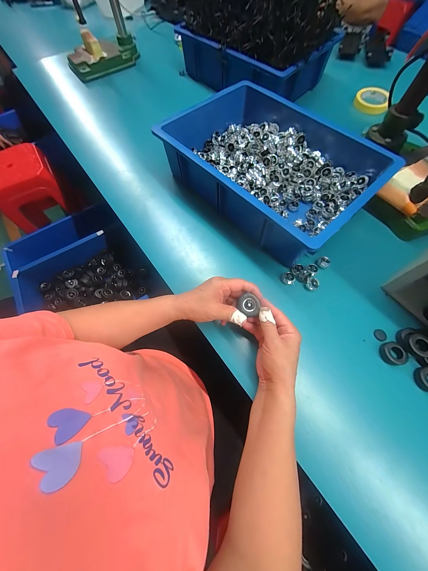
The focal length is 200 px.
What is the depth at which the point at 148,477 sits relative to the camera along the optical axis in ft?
0.60

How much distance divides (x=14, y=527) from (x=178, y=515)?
124 mm

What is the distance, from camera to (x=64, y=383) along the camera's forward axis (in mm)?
196

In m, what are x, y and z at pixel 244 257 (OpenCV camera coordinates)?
(0.065, -0.060, 0.438)

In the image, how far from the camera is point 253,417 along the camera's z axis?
0.30 meters

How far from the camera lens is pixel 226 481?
374 mm

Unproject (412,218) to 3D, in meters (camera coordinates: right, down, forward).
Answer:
(0.445, -0.151, 0.454)

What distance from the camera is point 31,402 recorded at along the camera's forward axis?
0.17m

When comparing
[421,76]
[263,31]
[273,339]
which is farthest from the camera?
[263,31]

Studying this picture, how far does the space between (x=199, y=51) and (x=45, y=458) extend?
1118 millimetres

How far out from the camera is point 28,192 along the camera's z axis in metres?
1.08

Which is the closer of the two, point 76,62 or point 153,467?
point 153,467

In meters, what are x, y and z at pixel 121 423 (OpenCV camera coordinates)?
(-0.092, 0.138, 0.202)

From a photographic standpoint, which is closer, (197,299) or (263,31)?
(197,299)

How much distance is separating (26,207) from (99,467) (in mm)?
1997

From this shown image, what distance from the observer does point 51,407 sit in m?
0.17

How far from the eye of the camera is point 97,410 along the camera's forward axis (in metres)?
0.20

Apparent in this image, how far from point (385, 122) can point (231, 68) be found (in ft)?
1.65

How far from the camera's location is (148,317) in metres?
0.33

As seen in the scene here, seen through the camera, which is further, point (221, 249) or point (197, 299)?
point (221, 249)

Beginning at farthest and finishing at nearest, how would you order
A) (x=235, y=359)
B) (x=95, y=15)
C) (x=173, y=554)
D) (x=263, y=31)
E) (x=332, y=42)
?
(x=95, y=15) → (x=332, y=42) → (x=263, y=31) → (x=235, y=359) → (x=173, y=554)

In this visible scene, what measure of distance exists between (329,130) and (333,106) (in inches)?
13.41

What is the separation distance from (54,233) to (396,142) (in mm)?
1530
